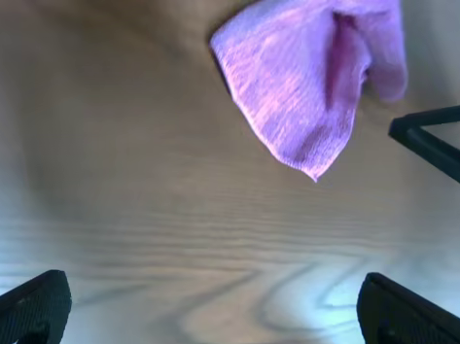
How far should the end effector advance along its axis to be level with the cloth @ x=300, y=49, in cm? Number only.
25.8
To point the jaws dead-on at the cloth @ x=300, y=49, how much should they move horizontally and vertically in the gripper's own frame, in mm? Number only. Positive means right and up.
87, 48
